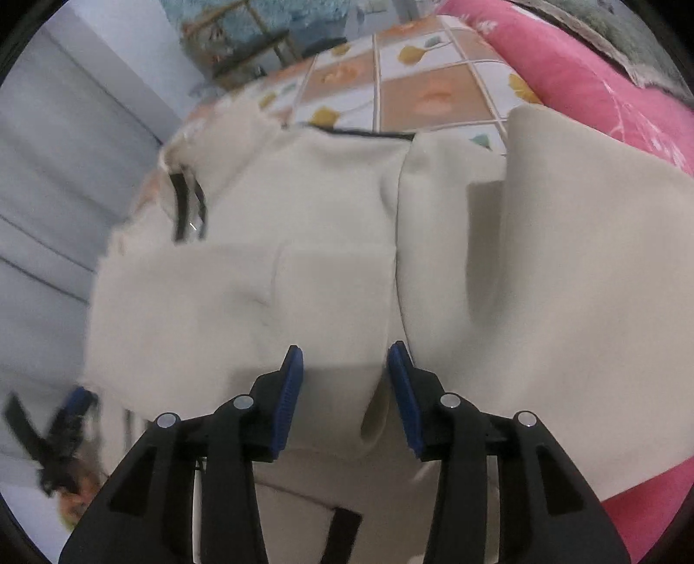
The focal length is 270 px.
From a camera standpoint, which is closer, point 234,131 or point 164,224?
point 234,131

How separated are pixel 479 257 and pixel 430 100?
16.7 cm

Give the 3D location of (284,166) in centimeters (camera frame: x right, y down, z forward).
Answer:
(-4.7, -9.8, 19.9)

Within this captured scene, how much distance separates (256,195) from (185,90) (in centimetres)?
179.3

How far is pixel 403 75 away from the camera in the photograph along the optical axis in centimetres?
21.0

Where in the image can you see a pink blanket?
[586,74]

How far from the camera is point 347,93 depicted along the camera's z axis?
0.775 feet

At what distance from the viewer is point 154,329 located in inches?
7.25

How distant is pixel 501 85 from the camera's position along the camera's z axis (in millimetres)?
159

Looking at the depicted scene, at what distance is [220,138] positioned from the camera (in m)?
0.191

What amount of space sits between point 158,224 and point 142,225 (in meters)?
0.060

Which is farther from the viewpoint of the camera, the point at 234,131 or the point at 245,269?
the point at 234,131

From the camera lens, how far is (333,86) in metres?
0.252

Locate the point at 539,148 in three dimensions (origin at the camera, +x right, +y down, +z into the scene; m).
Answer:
(0.086, -0.061, 0.083)

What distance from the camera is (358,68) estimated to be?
24.7 centimetres

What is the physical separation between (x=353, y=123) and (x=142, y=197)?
368 millimetres

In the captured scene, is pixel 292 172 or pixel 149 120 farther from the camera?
pixel 149 120

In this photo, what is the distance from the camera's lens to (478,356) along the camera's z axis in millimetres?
101
